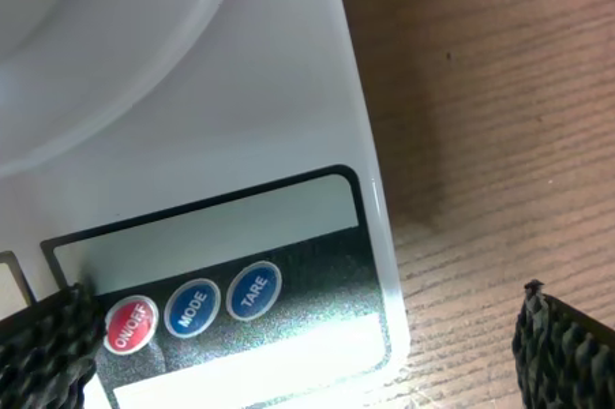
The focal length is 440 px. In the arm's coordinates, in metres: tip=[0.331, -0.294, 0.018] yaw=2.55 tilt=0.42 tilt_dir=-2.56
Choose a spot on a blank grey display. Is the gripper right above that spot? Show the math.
Blank grey display: at (213, 225)
Spot straight below the gripper: (301, 305)
Offset right in the picture ~ -0.021 m
Offset up in the picture ~ 0.020 m
Picture right, in the arm's axes = (cos(yaw), sin(yaw)) = (cos(2.55), sin(2.55)) = (-0.830, 0.558)
Picture up, in the arm's axes = (-sin(yaw), cos(yaw)) = (-0.558, -0.830)
Move = offset right * picture right + offset up * picture up = -0.021 * (-0.830, 0.558) + 0.020 * (-0.558, -0.830) = (0.006, -0.028) m
Goal = tip + move = (0.331, -0.294) + (0.006, -0.028) = (0.337, -0.322) m
Length of the move = sqrt(0.006**2 + (-0.028)**2) = 0.029 m
Lined up (within 0.02 m)? 0.029 >= 0.02, so no
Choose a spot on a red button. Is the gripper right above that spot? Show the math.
Red button: at (132, 322)
Spot straight below the gripper: (301, 305)
Offset right in the picture ~ -0.038 m
Offset up in the picture ~ -0.003 m
Picture right, in the arm's axes = (cos(yaw), sin(yaw)) = (cos(2.55), sin(2.55)) = (-0.830, 0.558)
Picture up, in the arm's axes = (-sin(yaw), cos(yaw)) = (-0.558, -0.830)
Move = offset right * picture right + offset up * picture up = -0.038 * (-0.830, 0.558) + (-0.003) * (-0.558, -0.830) = (0.033, -0.019) m
Goal = tip + move = (0.331, -0.294) + (0.033, -0.019) = (0.364, -0.313) m
Length of the move = sqrt(0.033**2 + (-0.019)**2) = 0.038 m
Lined up (within 0.02 m)? 0.038 >= 0.02, so no
